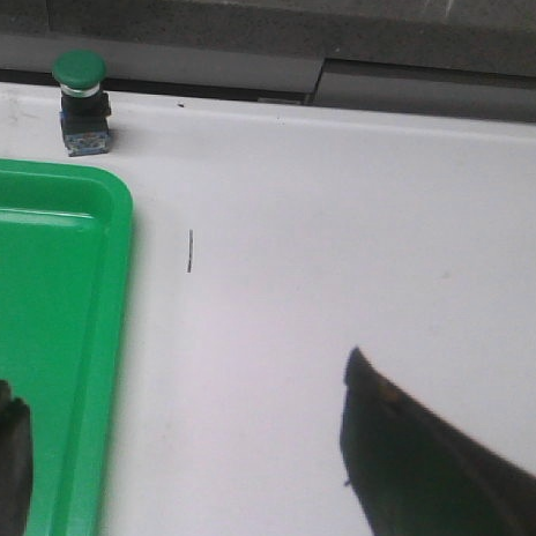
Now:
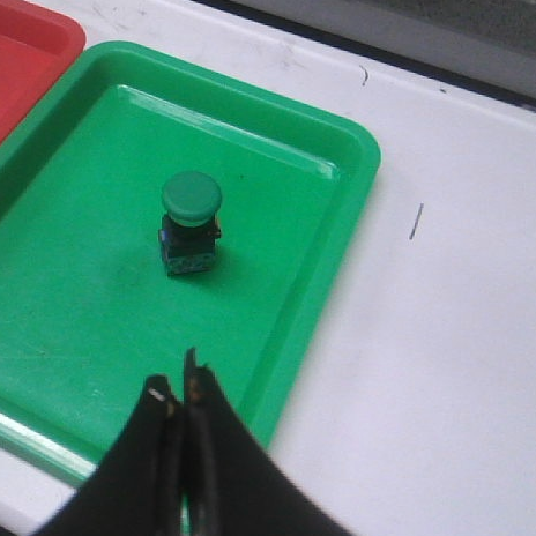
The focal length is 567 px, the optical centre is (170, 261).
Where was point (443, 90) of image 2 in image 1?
[181, 105]
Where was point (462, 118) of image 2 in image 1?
[206, 128]
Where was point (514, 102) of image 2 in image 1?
[250, 98]
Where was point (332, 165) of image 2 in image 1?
[86, 217]
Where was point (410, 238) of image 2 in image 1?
[189, 271]
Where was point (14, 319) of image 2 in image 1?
out of view
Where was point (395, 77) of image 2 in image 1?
[132, 104]
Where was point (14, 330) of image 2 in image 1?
out of view
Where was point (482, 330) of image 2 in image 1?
[280, 345]
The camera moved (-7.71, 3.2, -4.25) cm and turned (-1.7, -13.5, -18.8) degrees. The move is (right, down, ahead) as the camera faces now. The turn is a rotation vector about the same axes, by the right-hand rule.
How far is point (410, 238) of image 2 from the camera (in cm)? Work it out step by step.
Match in image 1: (189, 271)
Lens distortion: small
Without the rotation = (189, 271) rotated by (1.7, 13.5, 18.8) degrees = (322, 283)
Shift in x = 322 − 410 = -88 px
Pixels from centre = 322 − 170 = 152 px
Depth = (focal length × move right − pixels from centre × move ahead) ÷ shift = (567 × (-7.71) − 152 × (-4.25)) ÷ (-88) = (-4371.57 − (-646)) ÷ (-88) = -3725.57 ÷ (-88) = 42.3 cm
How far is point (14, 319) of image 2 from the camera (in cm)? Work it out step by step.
Match in image 1: out of view, so can't triangulate
Depth ≈ 38.0 cm
